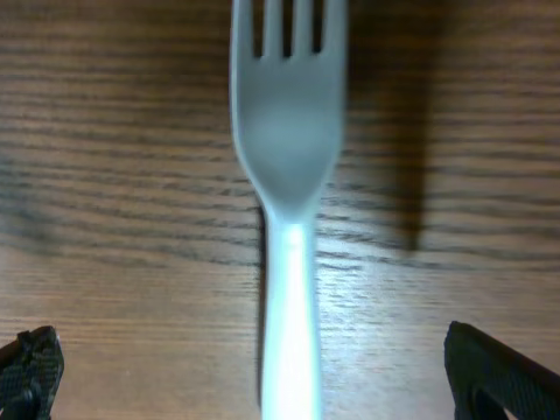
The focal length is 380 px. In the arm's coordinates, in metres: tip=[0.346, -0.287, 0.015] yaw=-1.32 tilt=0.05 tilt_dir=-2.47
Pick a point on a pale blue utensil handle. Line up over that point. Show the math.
Pale blue utensil handle: pixel (291, 365)
Where the gripper would land: (241, 291)
Gap right in the image ≈ 0.015 m
Gap up in the image ≈ -0.025 m
Image right, in the arm's axes = (cos(yaw), sin(yaw)) = (cos(-1.32), sin(-1.32)) = (0.248, -0.969)
Image up, in the arm's axes = (-sin(yaw), cos(yaw)) = (0.969, 0.248)
Move = gap right · image right + gap up · image up = 0.015 · (0.248, -0.969) + (-0.025) · (0.969, 0.248) = (-0.021, -0.021) m
Target = tip + move = (0.346, -0.287) + (-0.021, -0.021) = (0.325, -0.308) m
Distance to move = √((-0.021)² + (-0.021)²) = 0.030 m
Lined up already (within 0.02 m)? 0.030 ≥ 0.02, so no
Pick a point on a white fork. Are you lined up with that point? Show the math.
White fork: pixel (286, 88)
Where the gripper would land: (241, 291)
Gap right in the image ≈ 0.009 m
Gap up in the image ≈ 0.061 m
Image right, in the arm's axes = (cos(yaw), sin(yaw)) = (cos(-1.32), sin(-1.32)) = (0.248, -0.969)
Image up, in the arm's axes = (-sin(yaw), cos(yaw)) = (0.969, 0.248)
Move = gap right · image right + gap up · image up = 0.009 · (0.248, -0.969) + 0.061 · (0.969, 0.248) = (0.061, 0.006) m
Target = tip + move = (0.346, -0.287) + (0.061, 0.006) = (0.407, -0.281) m
Distance to move = √(0.061² + 0.006²) = 0.061 m
Lined up (within 0.02 m)? 0.061 ≥ 0.02, so no
